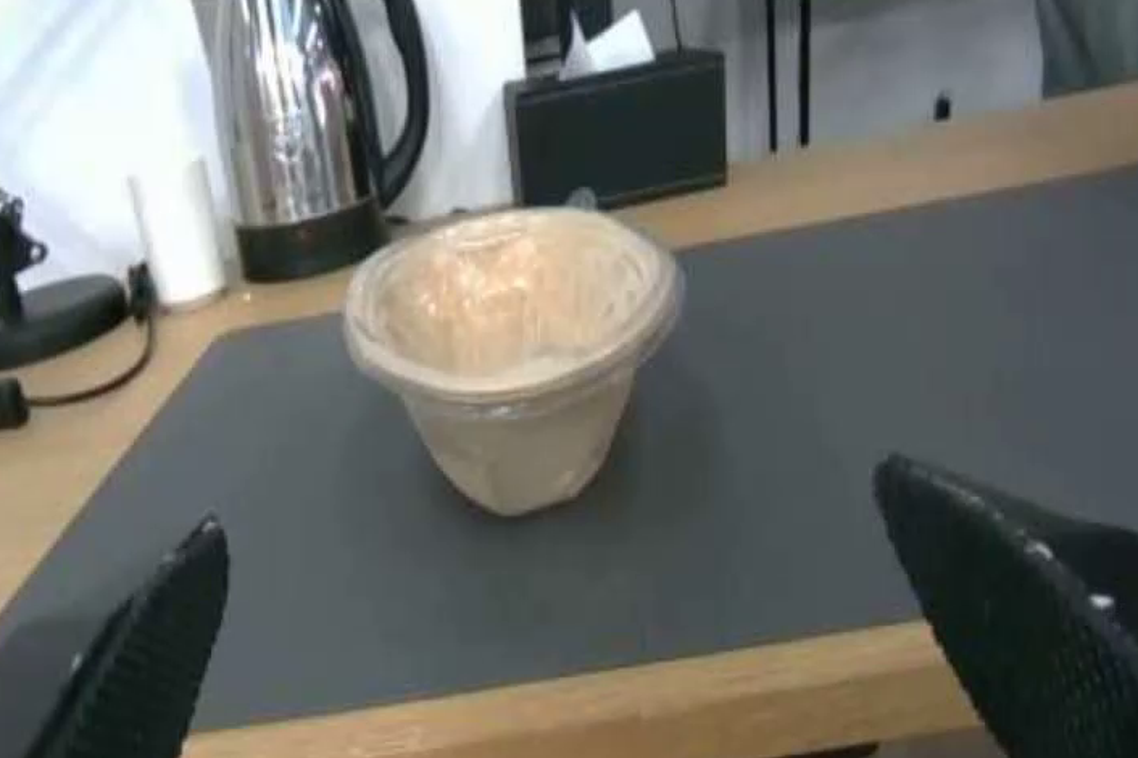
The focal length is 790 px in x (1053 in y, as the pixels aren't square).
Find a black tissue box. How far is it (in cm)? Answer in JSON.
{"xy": [635, 136], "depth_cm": 70.6}
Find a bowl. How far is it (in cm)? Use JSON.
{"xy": [511, 324], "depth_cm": 41.1}
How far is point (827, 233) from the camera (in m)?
0.557
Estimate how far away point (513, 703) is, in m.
0.230
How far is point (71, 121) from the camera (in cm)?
79.4
